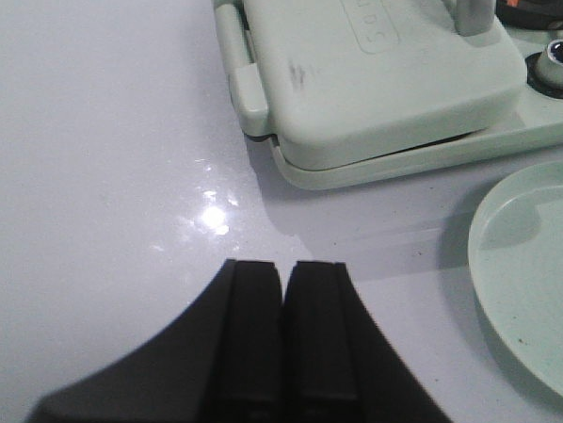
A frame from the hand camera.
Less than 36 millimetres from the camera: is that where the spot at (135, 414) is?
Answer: no
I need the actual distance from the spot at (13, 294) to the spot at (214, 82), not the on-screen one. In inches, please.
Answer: around 9.6 inches
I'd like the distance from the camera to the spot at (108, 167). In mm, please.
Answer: around 394 millimetres
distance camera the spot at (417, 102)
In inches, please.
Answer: around 11.1 inches
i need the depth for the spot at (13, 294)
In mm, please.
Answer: around 342 millimetres
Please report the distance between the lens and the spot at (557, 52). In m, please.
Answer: around 0.325 metres
